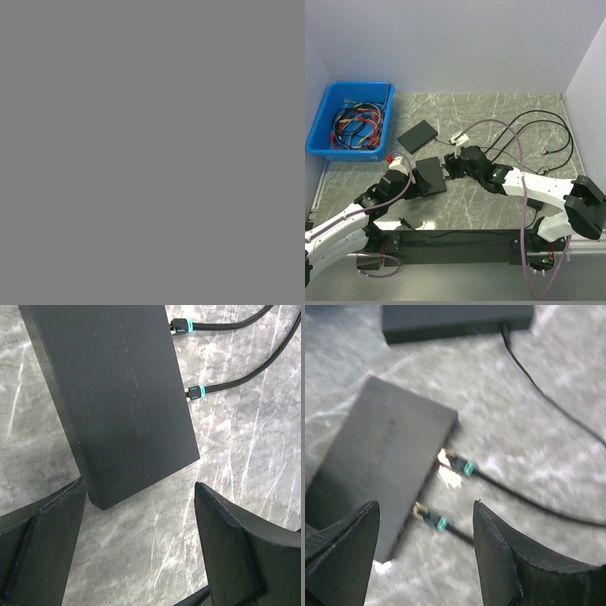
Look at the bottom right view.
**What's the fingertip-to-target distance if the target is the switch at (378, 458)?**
13.0 centimetres in a straight line.

